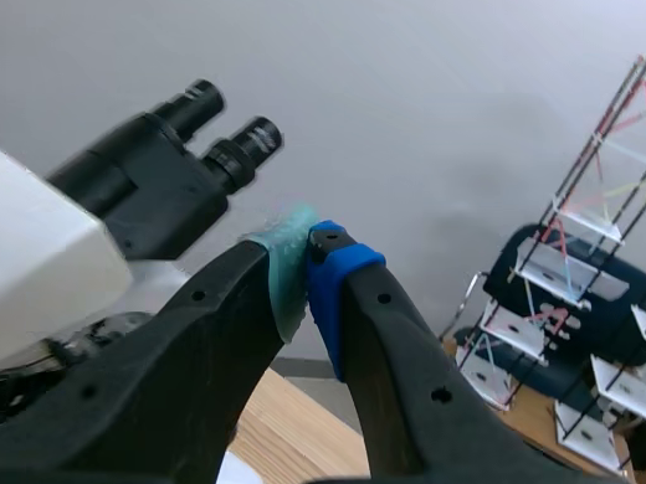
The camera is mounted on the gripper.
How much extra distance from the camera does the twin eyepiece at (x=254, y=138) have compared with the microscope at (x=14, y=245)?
11.8 centimeters.
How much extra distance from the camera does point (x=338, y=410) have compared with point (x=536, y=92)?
47.7 centimeters.
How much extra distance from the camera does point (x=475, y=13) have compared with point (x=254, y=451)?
52.8 centimeters.
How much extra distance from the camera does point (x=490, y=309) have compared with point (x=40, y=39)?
21.8 centimeters.
